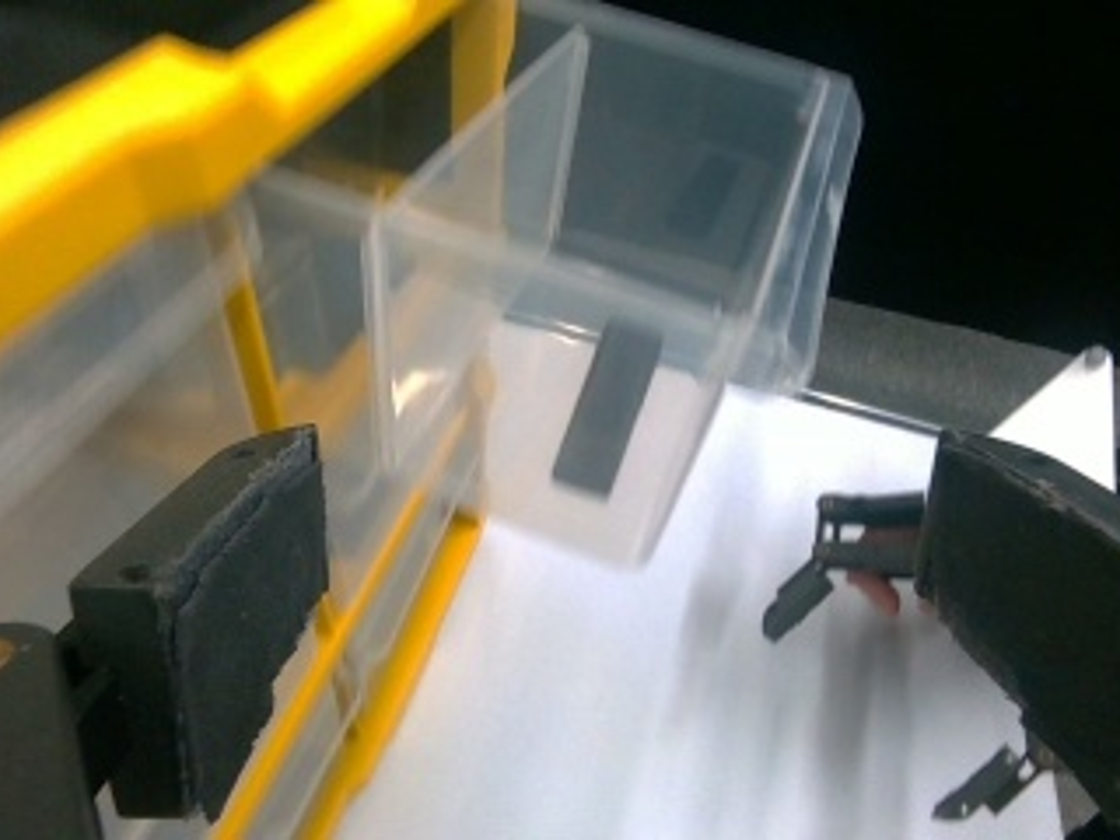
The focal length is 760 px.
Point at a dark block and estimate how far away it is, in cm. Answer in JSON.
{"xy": [607, 407], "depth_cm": 15.7}
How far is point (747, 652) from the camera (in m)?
0.406
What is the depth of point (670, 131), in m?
0.226
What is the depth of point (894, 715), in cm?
38.9
